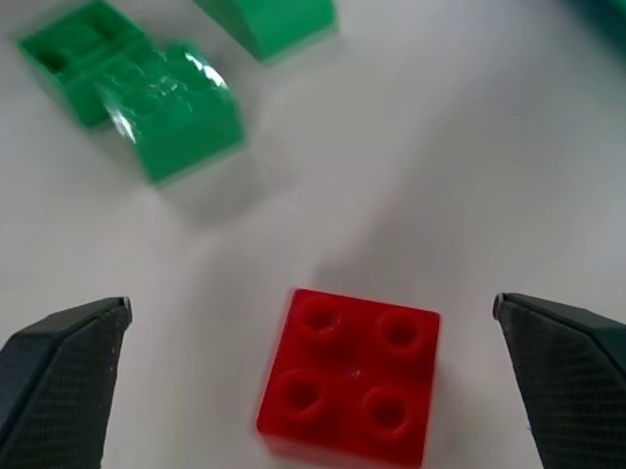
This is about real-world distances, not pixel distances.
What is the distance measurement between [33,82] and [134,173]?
59mm

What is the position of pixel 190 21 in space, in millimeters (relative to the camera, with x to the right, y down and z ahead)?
(-43, -75, 191)

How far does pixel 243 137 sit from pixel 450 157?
0.192 ft

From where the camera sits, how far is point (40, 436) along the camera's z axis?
0.203 ft

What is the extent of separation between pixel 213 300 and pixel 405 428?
0.189 feet

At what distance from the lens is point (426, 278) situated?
0.420 feet

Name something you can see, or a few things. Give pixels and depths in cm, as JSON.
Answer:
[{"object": "red block", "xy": [355, 379], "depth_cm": 10.0}]

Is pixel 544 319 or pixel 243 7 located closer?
pixel 544 319

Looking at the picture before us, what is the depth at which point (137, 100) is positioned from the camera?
0.145 m

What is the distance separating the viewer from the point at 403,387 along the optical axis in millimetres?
98

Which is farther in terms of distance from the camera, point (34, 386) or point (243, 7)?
point (243, 7)

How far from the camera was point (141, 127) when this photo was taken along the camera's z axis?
142mm

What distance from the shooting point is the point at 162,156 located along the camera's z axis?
147 millimetres

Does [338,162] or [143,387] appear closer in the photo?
[143,387]

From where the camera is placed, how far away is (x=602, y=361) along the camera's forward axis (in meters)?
0.072

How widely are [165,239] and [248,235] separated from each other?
0.89 inches

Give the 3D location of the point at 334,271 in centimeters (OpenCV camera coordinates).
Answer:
(0.5, 0.9, 13.2)

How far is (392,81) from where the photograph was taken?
0.553ft
